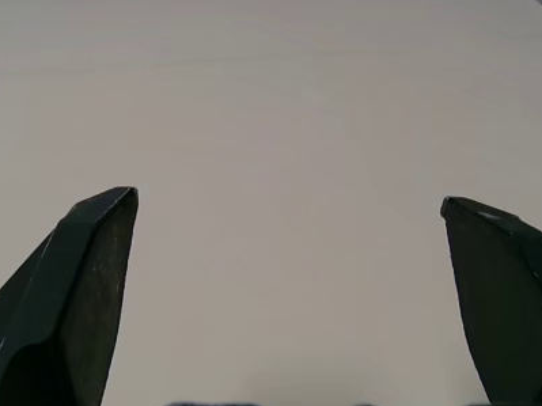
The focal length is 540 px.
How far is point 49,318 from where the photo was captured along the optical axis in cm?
7.4

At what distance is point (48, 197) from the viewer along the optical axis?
0.314 metres

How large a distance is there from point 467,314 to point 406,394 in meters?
0.086

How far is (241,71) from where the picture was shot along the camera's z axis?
41.9cm

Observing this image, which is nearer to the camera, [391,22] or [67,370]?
[67,370]

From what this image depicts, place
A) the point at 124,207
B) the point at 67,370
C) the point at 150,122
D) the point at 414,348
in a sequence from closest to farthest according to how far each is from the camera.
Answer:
the point at 67,370
the point at 124,207
the point at 414,348
the point at 150,122

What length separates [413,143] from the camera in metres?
0.318

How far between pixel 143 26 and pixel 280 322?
38.1cm

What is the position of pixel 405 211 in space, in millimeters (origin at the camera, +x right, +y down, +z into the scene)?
(66, 4, 268)

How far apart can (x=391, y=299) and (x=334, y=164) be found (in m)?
0.107

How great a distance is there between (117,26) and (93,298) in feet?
1.561

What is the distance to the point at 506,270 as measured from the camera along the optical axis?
98 mm

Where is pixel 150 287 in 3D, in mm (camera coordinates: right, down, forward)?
(-55, 38, 243)

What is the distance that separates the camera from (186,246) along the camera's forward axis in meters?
0.264

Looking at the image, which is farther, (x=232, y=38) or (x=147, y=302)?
(x=232, y=38)

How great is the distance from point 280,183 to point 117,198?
7.75 inches

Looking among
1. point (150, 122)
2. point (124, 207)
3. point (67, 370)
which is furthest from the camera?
point (150, 122)

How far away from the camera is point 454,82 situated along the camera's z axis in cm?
37.4

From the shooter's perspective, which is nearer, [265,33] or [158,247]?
[158,247]

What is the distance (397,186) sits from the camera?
0.935 ft

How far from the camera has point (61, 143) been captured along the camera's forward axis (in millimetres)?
361

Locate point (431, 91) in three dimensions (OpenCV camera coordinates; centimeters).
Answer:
(11.0, -7.6, 36.6)

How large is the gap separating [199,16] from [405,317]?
393 mm
